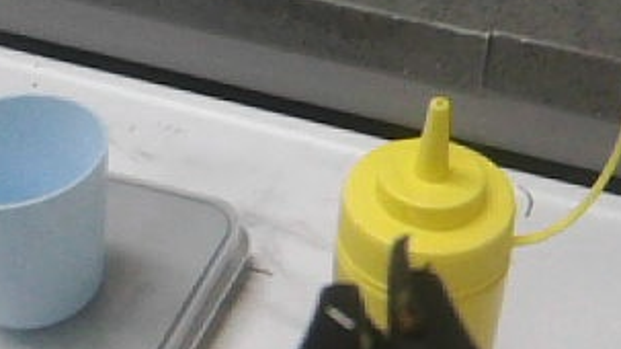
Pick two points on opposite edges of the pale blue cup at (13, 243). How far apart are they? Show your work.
Physical size ≈ 9.9 cm
Opposite edges: (13, 97), (13, 327)
Apparent size = 327 − 97 = 230 px
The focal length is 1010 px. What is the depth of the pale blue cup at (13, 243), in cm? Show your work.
Distance = focal length × physical size / apparent size = 1010 × 9.9 / 230 = 43.5 cm
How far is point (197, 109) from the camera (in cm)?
65.5
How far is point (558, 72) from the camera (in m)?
0.567
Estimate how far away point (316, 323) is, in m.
0.100
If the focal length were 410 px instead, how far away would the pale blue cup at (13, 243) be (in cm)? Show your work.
Distance = focal length × physical size / apparent size = 410 × 9.9 / 230 = 17.6 cm
